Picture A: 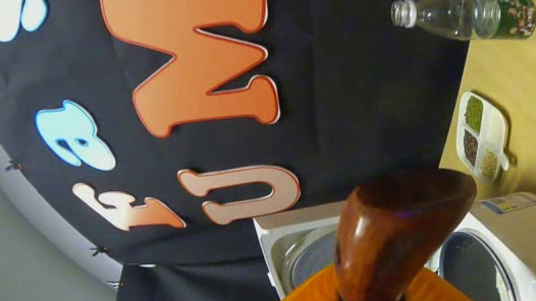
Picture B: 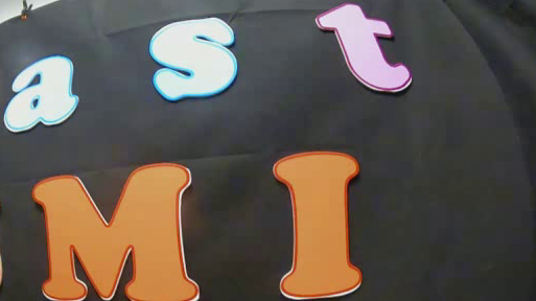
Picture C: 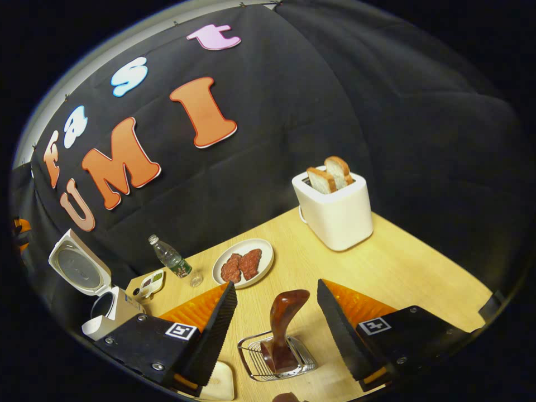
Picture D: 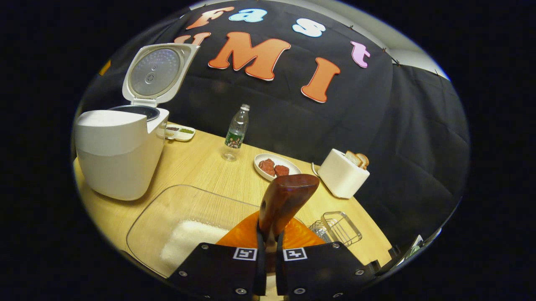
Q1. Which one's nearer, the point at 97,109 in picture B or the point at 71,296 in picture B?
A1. the point at 71,296 in picture B

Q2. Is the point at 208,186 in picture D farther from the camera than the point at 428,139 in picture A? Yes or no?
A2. no

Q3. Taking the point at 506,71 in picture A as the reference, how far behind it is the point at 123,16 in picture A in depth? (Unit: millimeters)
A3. ~92 mm

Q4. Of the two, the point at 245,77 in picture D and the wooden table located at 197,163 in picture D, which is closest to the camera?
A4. the wooden table located at 197,163 in picture D

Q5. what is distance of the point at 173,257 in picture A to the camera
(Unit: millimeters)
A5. ~943 mm

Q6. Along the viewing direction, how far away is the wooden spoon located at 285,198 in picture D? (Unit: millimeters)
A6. ~76 mm

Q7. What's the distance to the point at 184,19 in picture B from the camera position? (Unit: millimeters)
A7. ~719 mm

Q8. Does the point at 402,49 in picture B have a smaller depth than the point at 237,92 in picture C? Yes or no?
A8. no

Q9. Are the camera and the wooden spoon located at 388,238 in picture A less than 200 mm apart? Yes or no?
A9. yes

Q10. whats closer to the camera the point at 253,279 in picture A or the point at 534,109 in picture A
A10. the point at 534,109 in picture A

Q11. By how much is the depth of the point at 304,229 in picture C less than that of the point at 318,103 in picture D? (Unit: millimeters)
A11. 102 mm

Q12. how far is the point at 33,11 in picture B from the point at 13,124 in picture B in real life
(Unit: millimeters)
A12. ~423 mm

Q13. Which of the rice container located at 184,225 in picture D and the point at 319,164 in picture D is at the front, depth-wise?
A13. the rice container located at 184,225 in picture D

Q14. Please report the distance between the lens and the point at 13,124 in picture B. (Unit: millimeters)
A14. ~626 mm

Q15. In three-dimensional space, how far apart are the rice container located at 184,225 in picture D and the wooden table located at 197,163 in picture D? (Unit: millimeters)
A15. ~256 mm

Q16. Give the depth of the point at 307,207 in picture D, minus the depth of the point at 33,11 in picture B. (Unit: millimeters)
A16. -376 mm

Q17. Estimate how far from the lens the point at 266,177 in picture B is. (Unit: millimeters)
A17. ~611 mm

